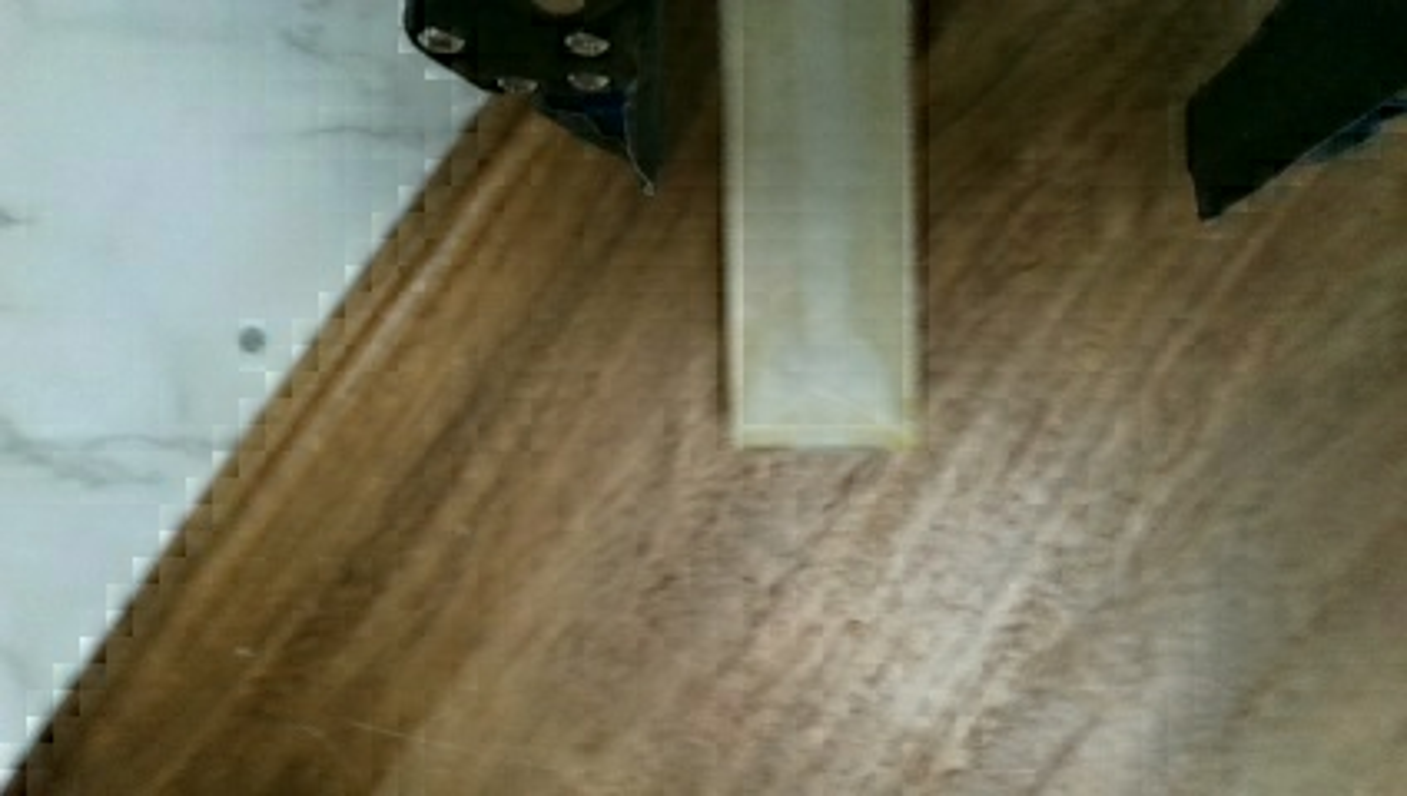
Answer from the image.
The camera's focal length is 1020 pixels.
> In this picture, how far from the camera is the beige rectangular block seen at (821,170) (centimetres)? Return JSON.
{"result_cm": 17.6}
